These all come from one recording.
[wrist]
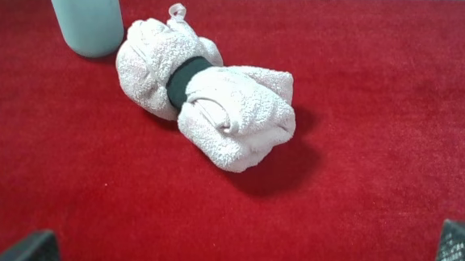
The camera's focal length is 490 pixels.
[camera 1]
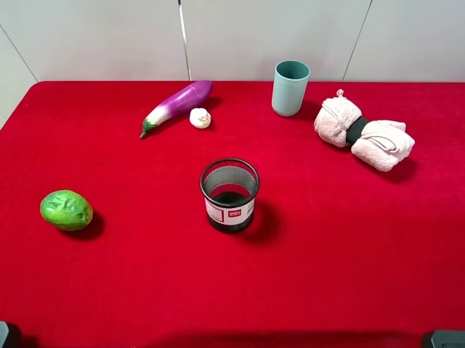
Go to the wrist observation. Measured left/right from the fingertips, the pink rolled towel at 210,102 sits 0.6 inches to the left.
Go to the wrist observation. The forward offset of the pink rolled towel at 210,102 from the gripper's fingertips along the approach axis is 11.7 inches.
